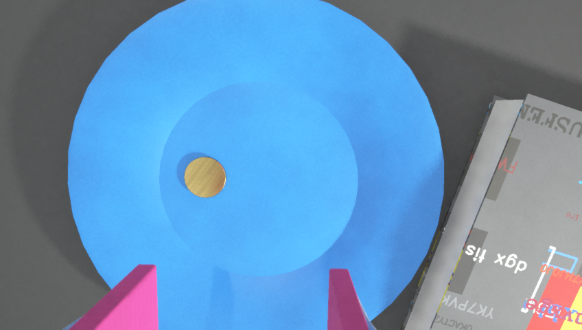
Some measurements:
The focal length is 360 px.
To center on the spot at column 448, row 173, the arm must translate right.
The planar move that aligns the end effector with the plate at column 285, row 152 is 1.2 centimeters right and 4.2 centimeters up.
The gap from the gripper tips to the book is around 11.9 centimeters.
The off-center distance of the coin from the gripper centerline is 2.6 centimeters left.
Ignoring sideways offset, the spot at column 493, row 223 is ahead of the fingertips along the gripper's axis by 4.6 centimeters.
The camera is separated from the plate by 17.1 centimeters.
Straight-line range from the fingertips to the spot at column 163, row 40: 11.2 centimeters.
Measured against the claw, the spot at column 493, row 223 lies right.
